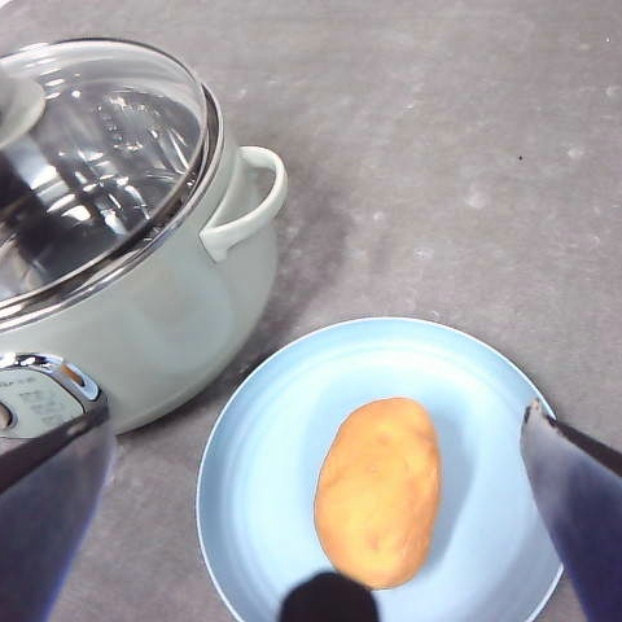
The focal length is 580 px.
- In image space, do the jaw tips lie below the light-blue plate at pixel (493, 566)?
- no
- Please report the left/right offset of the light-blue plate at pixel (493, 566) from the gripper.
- right: 88 millimetres
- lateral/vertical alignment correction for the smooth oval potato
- right: 29 millimetres / down: 102 millimetres
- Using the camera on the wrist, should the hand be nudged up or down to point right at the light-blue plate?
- down
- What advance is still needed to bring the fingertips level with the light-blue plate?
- 114 millimetres
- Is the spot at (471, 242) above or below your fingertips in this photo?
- above
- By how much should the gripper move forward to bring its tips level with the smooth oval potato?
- 113 millimetres
